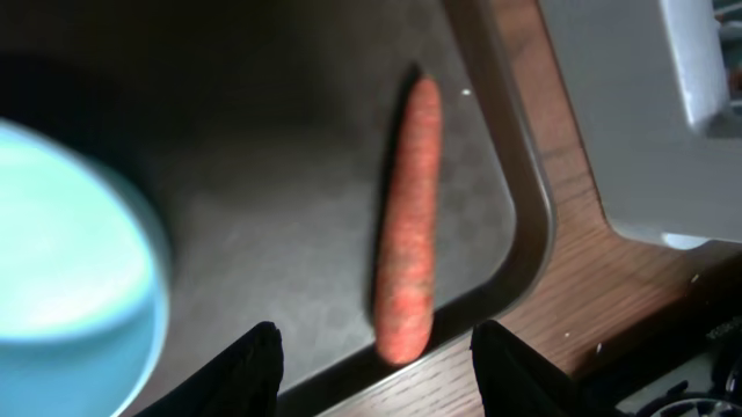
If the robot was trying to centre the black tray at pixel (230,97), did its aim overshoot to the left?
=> No
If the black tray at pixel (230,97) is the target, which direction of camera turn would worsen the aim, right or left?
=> Right
